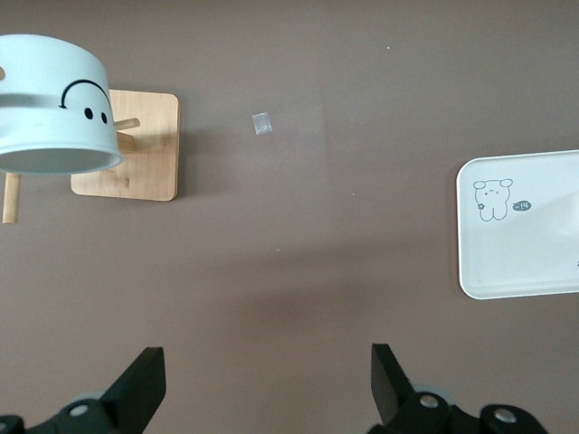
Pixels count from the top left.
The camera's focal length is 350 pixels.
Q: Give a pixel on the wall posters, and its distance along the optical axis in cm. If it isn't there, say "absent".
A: absent
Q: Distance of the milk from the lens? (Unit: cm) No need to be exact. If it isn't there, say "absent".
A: absent
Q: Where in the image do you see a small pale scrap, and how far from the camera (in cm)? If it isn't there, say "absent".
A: (x=261, y=123), 53cm
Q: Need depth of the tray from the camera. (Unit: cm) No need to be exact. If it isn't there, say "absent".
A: About 54cm.
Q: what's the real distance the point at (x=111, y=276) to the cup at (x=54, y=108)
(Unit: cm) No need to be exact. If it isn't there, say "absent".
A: That's roughly 37cm.
